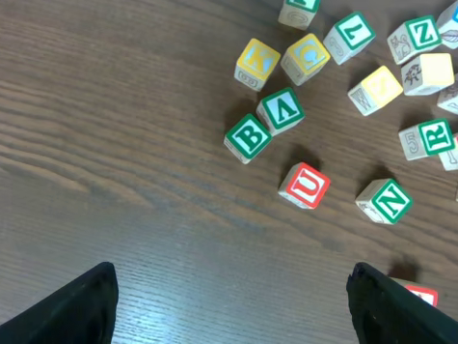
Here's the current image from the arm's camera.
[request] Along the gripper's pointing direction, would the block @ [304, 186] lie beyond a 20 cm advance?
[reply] no
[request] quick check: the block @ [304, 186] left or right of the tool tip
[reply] right
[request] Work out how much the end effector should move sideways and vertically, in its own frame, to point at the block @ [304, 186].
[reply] 6.3 cm to the right, 5.7 cm down
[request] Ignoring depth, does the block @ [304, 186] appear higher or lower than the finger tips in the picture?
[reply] higher
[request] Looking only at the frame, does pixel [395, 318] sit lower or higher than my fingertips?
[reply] lower
